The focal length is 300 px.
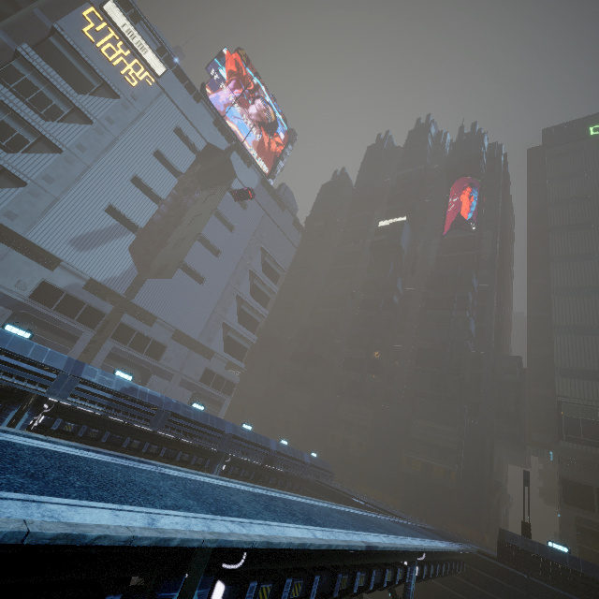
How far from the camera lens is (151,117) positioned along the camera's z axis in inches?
1777

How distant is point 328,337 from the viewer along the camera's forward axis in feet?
190

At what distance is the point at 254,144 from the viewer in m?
61.0

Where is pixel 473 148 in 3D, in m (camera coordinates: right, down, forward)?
(35.89, -31.24, 61.91)

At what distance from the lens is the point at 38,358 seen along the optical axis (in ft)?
49.0

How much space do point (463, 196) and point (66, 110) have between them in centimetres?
6697

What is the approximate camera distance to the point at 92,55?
129 feet

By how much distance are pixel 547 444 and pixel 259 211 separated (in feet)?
192

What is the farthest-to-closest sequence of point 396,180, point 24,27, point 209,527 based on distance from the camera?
point 396,180 > point 24,27 > point 209,527

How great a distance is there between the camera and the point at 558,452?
35250 mm

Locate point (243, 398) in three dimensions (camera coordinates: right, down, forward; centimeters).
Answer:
(-1187, 2104, 6381)

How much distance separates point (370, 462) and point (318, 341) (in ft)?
71.6

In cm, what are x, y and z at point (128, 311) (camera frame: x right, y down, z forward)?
(-2607, 179, 4572)

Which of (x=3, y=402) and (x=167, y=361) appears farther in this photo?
(x=167, y=361)

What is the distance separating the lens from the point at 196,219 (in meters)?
57.4

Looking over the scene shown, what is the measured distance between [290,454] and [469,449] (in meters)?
24.3

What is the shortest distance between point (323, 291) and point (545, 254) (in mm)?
40356

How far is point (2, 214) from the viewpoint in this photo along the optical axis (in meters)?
32.4

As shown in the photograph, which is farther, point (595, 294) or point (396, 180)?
point (396, 180)

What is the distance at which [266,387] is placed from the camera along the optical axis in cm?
6188

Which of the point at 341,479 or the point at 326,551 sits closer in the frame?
the point at 326,551

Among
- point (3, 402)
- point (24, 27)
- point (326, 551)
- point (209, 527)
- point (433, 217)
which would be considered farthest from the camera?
point (433, 217)

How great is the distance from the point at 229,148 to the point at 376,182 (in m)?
37.7
